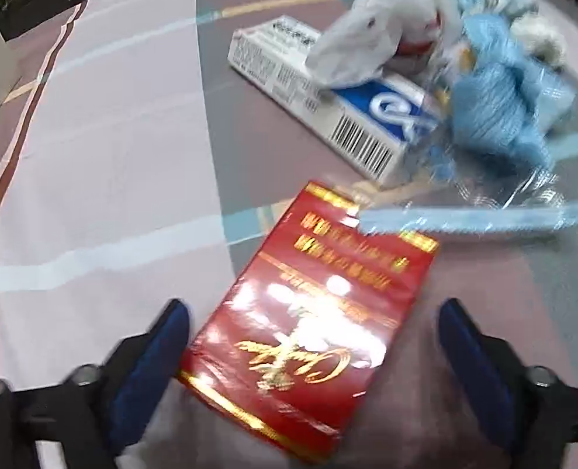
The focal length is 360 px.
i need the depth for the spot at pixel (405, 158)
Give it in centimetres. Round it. 15 centimetres.
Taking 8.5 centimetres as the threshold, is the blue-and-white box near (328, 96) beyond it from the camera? Yes.
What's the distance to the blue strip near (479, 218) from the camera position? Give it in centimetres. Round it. 12 centimetres.
